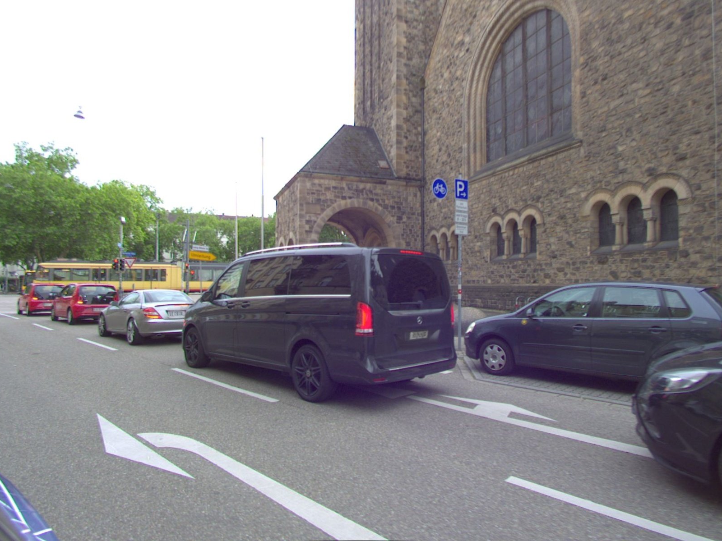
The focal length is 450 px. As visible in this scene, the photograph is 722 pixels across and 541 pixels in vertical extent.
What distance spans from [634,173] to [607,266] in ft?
9.15

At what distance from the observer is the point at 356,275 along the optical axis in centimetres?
500

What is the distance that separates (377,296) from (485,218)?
1607 cm

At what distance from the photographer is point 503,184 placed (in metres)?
18.7

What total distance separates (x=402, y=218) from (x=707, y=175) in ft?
49.3

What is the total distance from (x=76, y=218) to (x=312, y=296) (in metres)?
68.3

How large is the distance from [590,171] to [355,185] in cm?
1216

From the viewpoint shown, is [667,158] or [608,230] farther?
[608,230]

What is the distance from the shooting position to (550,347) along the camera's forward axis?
20.7 feet

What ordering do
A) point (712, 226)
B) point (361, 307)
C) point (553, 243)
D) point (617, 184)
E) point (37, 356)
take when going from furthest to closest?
point (553, 243) → point (617, 184) → point (712, 226) → point (37, 356) → point (361, 307)

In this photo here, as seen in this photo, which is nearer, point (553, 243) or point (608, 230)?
point (608, 230)

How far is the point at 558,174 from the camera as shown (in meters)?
15.9

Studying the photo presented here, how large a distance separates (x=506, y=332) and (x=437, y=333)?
5.63ft

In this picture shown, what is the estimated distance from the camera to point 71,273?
47.2 metres

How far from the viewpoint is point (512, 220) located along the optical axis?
1825 cm

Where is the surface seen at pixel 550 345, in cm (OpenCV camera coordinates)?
(267, 102, 632)

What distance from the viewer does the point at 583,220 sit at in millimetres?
14819

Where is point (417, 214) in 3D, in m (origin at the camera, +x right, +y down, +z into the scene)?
(3.15, -3.04, 25.11)

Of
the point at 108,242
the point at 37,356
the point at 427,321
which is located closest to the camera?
the point at 427,321

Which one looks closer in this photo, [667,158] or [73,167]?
[667,158]

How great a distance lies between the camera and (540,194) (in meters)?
16.7

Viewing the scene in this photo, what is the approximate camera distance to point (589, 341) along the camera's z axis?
5.97 metres

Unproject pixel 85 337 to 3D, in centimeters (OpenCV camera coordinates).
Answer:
(-761, 182, 1250)
